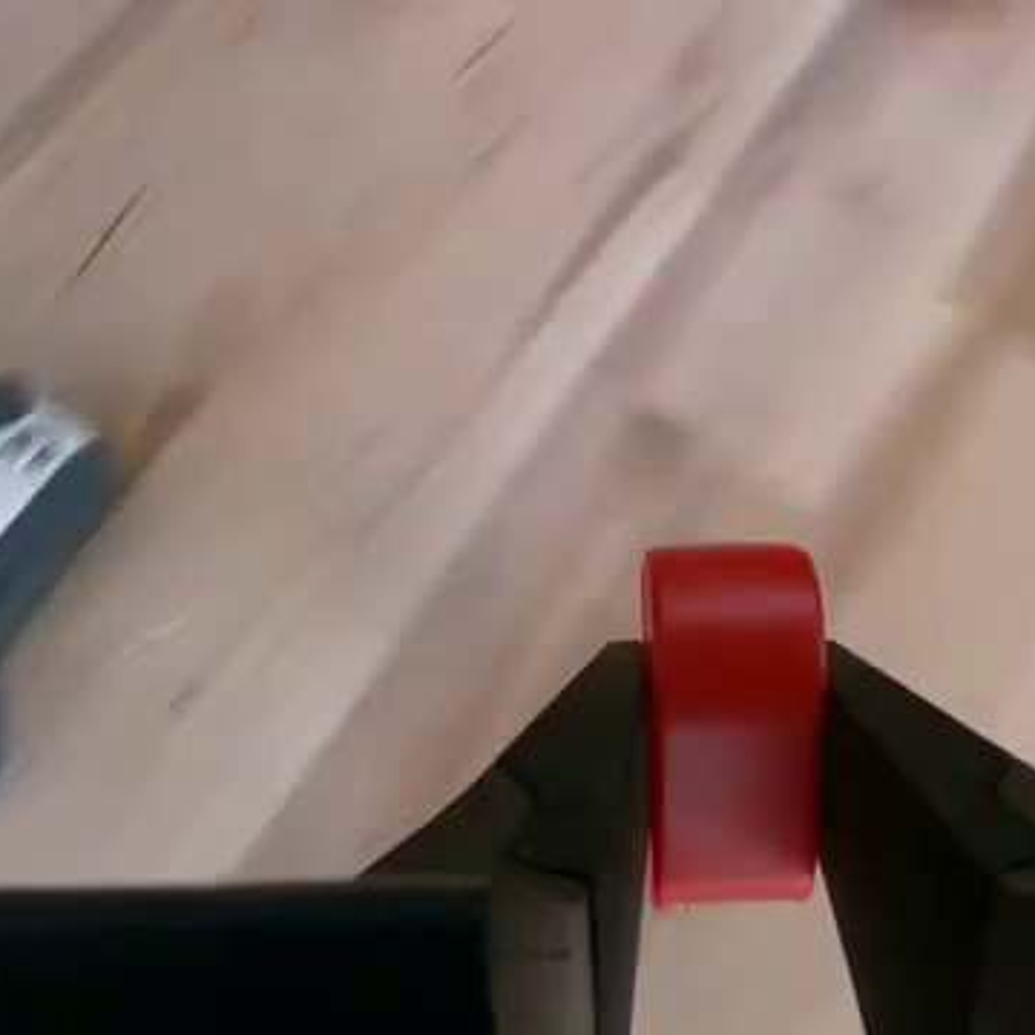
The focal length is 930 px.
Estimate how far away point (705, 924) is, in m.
0.140
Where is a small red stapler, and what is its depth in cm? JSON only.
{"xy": [734, 622], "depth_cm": 9.2}
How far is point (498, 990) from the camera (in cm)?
3.8
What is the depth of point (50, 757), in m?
0.128
